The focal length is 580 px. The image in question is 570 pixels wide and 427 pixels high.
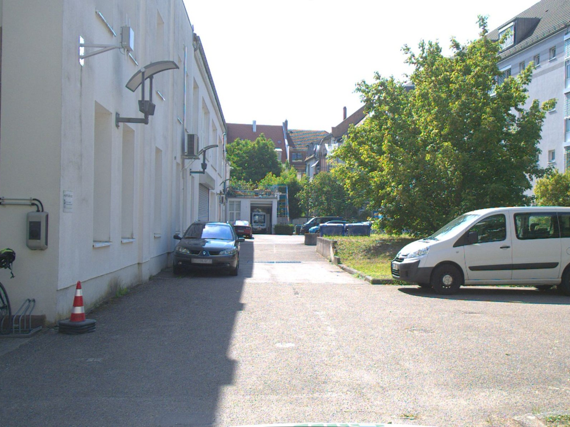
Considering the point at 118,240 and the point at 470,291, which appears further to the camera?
the point at 470,291

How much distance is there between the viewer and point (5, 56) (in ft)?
25.7

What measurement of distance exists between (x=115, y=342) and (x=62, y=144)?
274cm

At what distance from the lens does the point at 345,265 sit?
19.5 meters

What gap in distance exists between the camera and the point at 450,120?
65.3 feet

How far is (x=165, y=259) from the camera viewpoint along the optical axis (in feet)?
56.2

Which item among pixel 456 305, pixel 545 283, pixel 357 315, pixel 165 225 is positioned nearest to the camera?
pixel 357 315

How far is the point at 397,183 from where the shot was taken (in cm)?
2119

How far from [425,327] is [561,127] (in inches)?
1211

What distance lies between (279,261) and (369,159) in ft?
17.2

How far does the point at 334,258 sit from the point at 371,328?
13878 mm

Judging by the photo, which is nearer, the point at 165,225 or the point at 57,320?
the point at 57,320

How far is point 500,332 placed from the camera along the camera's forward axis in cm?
775

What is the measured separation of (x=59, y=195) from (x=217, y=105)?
29.7 m

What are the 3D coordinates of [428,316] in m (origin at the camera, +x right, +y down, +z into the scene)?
(2.29, 1.57, 9.09)

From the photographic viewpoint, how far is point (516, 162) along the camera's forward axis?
19.8m

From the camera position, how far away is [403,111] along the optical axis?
26.9m

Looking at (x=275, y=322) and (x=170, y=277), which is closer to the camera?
(x=275, y=322)

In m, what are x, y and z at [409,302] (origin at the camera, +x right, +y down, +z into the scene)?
(2.35, 1.61, 10.78)

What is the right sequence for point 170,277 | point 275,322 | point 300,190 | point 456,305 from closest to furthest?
point 275,322 < point 456,305 < point 170,277 < point 300,190

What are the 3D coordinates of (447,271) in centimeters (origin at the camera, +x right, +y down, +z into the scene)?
(357, 122, 1252)

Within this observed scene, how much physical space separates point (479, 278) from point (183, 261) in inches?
300

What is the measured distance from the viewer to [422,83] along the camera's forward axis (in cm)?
2313
